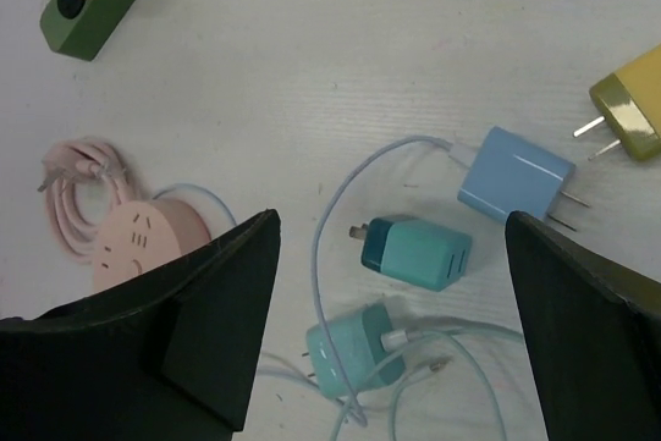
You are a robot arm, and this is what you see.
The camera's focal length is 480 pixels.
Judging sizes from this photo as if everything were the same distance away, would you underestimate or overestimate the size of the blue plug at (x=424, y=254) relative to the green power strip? overestimate
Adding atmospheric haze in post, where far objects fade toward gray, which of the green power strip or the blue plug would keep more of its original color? the blue plug
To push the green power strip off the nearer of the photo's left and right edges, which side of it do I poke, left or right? right
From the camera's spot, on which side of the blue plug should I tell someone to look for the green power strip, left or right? left
